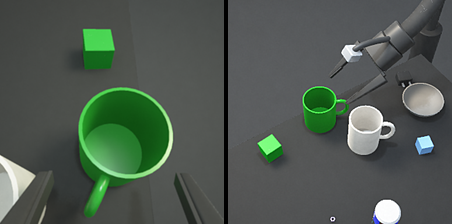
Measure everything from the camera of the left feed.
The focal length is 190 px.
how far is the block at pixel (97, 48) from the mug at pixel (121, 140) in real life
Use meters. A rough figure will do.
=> 0.14
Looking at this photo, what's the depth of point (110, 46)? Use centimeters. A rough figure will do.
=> 28
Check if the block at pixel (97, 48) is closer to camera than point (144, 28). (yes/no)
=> yes
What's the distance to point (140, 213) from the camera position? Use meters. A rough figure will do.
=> 0.23
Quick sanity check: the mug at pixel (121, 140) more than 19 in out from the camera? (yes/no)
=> no
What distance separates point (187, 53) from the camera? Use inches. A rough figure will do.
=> 57
